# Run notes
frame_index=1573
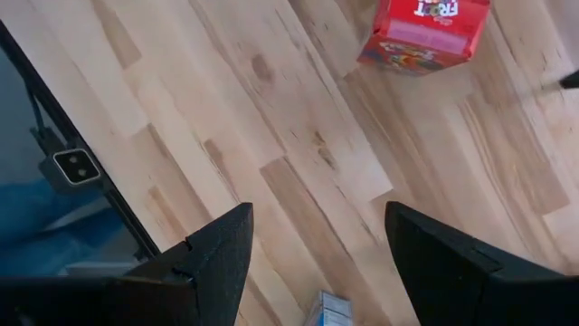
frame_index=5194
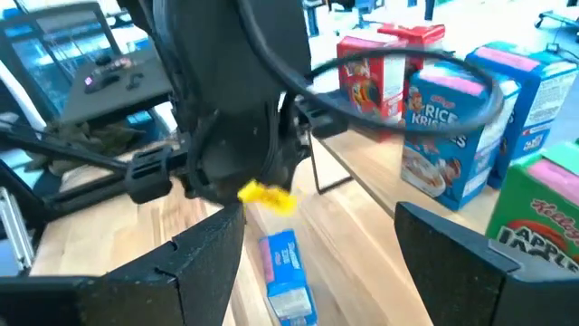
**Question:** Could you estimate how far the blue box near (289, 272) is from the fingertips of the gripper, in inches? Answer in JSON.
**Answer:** {"estimate_in": 8.1}

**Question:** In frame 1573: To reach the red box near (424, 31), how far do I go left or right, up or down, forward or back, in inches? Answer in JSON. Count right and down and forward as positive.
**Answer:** {"right_in": 3.1, "down_in": -2.8, "forward_in": 5.1}

